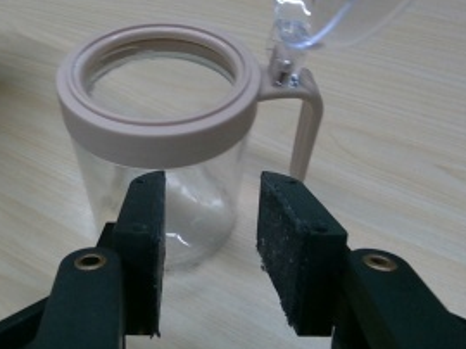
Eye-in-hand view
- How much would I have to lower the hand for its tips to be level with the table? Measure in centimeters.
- Approximately 8.6 centimeters.
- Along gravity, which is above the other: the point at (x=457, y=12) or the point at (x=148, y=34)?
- The point at (x=148, y=34).
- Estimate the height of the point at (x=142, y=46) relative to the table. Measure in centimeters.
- Approximately 8.5 centimeters.
